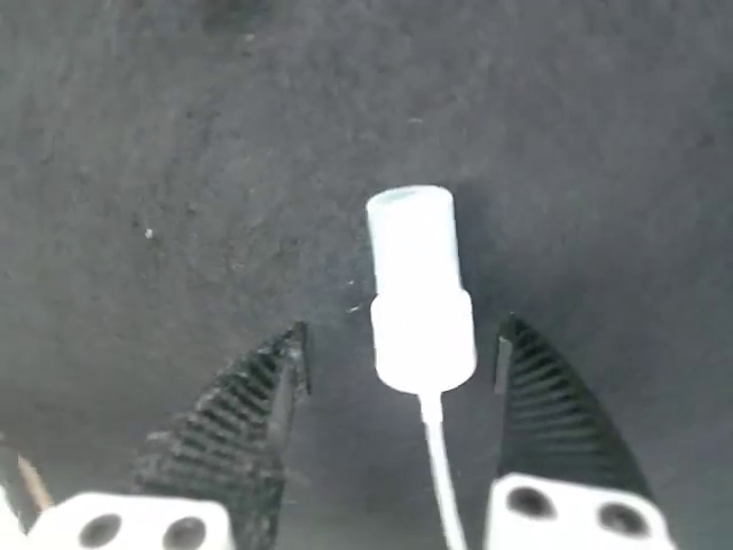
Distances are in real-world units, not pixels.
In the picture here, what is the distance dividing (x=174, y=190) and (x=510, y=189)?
74 mm

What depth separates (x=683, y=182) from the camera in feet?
0.351

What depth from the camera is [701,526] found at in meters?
0.150

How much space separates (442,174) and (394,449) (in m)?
0.080

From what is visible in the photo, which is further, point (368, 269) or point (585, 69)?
point (368, 269)

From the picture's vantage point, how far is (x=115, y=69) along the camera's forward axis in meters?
0.106

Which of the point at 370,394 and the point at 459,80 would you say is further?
the point at 370,394

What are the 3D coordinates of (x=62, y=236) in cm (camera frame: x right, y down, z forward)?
(-7.1, -0.7, 12.5)

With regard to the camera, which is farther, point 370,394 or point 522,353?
point 370,394

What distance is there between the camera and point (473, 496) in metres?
0.152

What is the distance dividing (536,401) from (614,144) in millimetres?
53

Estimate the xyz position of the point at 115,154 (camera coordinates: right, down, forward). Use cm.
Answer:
(-5.4, -2.5, 11.4)

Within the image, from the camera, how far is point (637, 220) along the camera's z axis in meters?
0.111

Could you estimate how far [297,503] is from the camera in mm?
161

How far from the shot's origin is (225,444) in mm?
92

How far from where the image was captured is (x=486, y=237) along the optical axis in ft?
0.380

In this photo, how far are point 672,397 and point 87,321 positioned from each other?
15.0 cm

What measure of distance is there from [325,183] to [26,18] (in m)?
0.067

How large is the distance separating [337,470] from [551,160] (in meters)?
0.104

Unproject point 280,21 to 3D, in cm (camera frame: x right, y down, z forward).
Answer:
(-1.5, -4.7, 10.0)

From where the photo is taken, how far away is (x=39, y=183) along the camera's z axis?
11.9 centimetres
